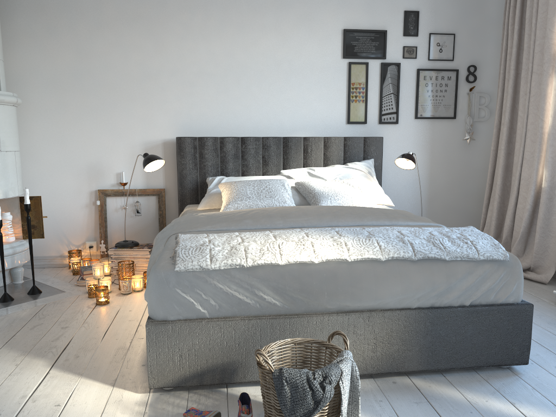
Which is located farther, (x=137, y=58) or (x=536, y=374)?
(x=137, y=58)

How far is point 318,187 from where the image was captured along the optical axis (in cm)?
339

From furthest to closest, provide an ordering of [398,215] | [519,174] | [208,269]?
[519,174] > [398,215] > [208,269]

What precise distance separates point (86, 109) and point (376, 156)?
7.72 feet

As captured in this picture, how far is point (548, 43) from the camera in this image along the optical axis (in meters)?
3.29

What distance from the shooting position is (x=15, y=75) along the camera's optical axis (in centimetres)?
369

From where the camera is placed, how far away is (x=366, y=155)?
3.97 metres

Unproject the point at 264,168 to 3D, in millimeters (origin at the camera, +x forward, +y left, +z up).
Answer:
(3882, 112, 397)

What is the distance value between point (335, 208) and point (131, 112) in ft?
6.38

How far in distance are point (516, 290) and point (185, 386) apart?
146 centimetres

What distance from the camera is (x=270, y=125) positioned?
4.00 meters

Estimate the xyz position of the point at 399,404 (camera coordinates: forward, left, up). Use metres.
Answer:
(1.88, -0.48, -0.73)

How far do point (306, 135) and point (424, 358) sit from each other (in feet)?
7.88

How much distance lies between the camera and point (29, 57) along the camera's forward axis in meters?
3.68

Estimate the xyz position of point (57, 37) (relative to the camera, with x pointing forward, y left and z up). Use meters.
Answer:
(3.69, 1.69, 1.38)

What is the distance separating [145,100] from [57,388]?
247cm

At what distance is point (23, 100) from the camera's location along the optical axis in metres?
3.73

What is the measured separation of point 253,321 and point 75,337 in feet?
3.78

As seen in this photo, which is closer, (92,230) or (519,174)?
(519,174)

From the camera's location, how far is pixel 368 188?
3.69 m

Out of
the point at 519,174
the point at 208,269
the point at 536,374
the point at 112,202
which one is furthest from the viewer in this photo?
the point at 112,202

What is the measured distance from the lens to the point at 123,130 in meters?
3.86

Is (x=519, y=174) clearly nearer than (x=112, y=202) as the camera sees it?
Yes
